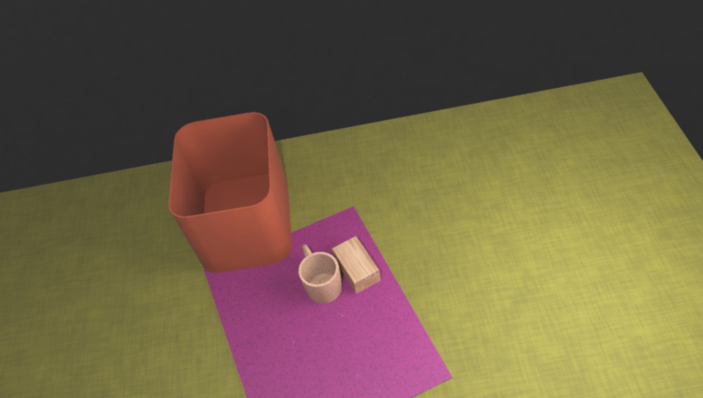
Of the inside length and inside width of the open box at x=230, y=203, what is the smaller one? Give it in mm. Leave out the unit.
175
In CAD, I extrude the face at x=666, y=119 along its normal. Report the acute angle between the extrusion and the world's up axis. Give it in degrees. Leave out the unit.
0
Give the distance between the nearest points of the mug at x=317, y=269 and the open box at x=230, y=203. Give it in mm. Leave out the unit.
36
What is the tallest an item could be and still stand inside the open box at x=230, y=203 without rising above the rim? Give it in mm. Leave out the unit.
179
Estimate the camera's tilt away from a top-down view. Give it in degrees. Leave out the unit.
38
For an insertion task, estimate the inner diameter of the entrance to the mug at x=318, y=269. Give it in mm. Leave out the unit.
62
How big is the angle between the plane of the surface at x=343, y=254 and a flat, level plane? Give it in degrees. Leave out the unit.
0
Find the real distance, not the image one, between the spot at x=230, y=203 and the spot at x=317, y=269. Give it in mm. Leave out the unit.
267
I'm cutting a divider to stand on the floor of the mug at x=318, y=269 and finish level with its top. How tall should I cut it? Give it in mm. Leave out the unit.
64
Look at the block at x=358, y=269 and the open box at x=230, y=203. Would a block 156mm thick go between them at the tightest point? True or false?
false
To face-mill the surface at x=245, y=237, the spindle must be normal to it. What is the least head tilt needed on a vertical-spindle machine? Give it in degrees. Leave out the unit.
90
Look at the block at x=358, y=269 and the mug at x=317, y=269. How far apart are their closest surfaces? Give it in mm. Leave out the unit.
9
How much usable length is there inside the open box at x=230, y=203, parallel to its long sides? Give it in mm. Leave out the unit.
226
